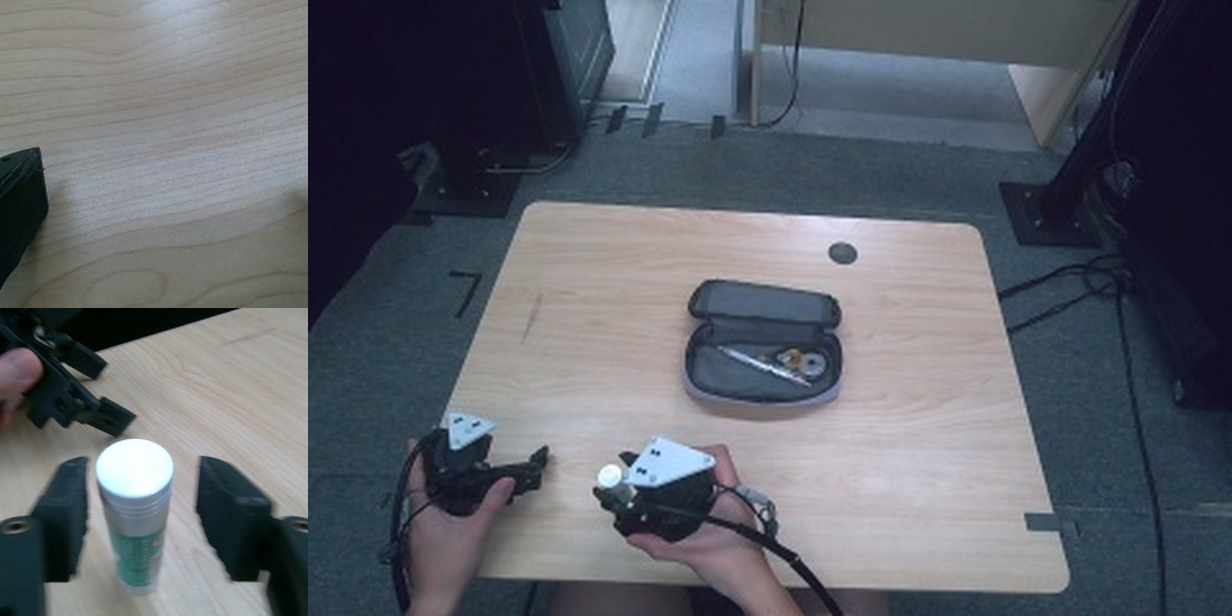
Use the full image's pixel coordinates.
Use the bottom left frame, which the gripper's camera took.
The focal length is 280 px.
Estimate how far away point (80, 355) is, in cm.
28.1
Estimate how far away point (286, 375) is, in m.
0.285
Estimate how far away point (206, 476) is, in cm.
8.9
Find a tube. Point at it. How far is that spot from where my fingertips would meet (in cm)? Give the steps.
Where the fingertips would meet: pixel (142, 478), depth ≈ 11.2 cm
Tube: pixel (135, 506), depth ≈ 7.8 cm
Forward = object depth − fingertip depth = 7.8 − 11.2 = -3.4 cm
Right of the fingertips ≈ -0.5 cm
Down from the fingertips ≈ 0.6 cm
Straight-line distance = √(forward² + right² + down²) = √((-3.4)² + (-0.5)² + 0.6²) = 3.5 cm
